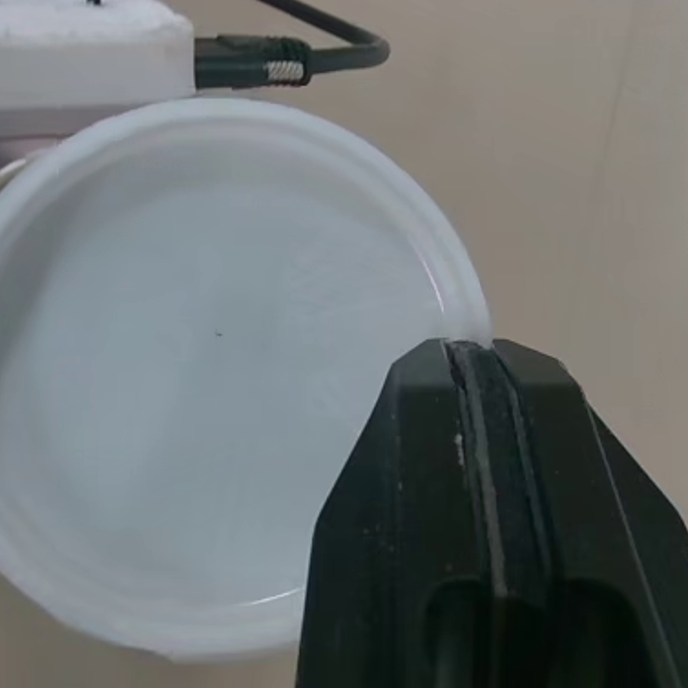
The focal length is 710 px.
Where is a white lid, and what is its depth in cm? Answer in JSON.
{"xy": [177, 312], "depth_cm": 10.1}
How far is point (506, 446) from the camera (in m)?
0.068
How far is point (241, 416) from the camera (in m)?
0.104
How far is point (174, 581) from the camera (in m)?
0.095
